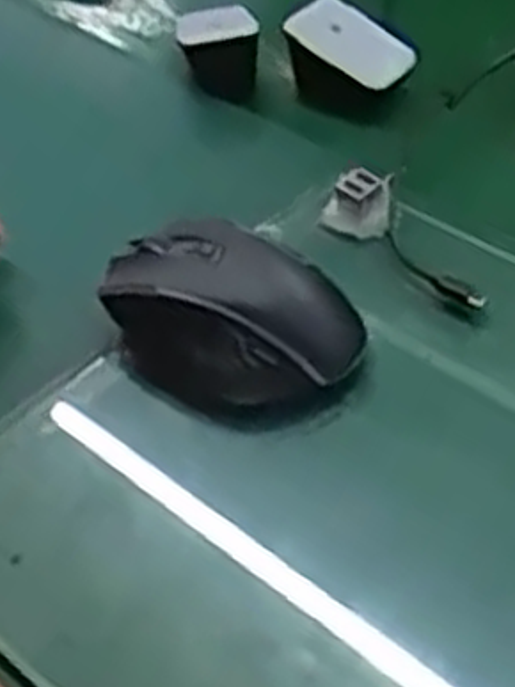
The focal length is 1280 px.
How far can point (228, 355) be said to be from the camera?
0.519 m

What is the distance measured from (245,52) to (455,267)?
7.85 inches

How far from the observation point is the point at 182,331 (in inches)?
20.69

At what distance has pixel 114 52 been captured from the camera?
2.562 ft

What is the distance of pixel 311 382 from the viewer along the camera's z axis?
0.521 meters

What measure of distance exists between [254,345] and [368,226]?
11.2cm

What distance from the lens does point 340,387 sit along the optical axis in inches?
20.79

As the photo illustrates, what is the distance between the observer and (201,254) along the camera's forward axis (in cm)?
54.0

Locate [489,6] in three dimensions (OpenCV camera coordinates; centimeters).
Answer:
(18.1, -26.3, 97.4)

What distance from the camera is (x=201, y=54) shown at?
0.710 m

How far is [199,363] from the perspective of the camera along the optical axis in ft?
1.717

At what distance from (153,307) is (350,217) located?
12.2 centimetres

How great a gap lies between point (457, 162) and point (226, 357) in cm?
21.7

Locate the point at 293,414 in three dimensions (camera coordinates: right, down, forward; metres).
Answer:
(0.015, 0.028, 0.514)

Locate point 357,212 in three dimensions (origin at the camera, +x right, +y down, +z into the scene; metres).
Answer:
(0.048, -0.062, 0.606)

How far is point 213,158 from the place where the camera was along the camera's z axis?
28.77 inches
